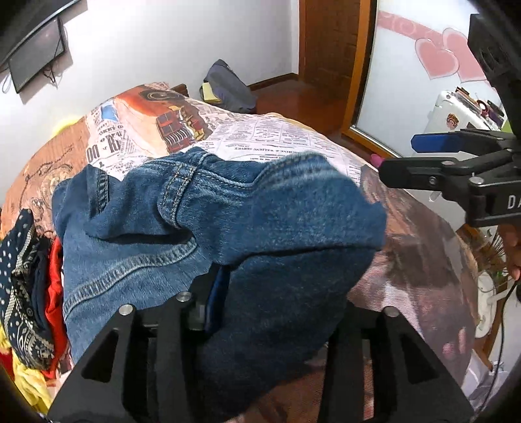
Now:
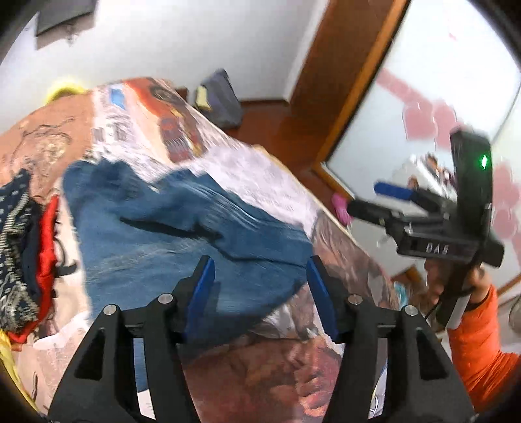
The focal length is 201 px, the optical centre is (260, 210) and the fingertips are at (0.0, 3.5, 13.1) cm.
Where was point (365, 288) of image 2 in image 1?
[443, 258]
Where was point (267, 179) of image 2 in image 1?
[287, 142]
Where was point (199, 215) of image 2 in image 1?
[157, 206]
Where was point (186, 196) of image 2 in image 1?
[134, 182]
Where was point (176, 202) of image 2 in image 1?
[126, 195]
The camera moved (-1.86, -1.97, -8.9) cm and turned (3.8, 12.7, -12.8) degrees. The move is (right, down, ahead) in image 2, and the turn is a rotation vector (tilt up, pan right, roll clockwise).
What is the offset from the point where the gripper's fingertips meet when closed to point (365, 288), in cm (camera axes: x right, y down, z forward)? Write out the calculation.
Match in image 1: (443, 258)
Lens distortion: too large to triangulate
Depth by eye ≈ 27.3 cm
Right of the camera ≈ 16.9 cm
Down from the camera ≈ 12.7 cm
Offset = (right, down, depth) - fingertips = (16.9, 12.7, 27.3) - (0.0, 3.5, 13.1) = (16.9, 9.2, 14.2) cm
Between the fingers? no
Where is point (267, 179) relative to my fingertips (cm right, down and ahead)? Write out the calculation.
Match in image 1: (287, 142)
Lens distortion: too large to triangulate
Depth by eye ≈ 38.2 cm
Right of the camera = (x - centre x) * depth / focal length = (267 - 260) * 38.2 / 201 = 1.3 cm
Down from the camera = (y - centre y) * depth / focal length = (179 - 210) * 38.2 / 201 = -5.9 cm
Offset = (right, down, depth) - fingertips = (1.3, -5.9, 38.2) - (0.0, 3.5, 13.1) = (1.3, -9.4, 25.1) cm
Between the fingers? no
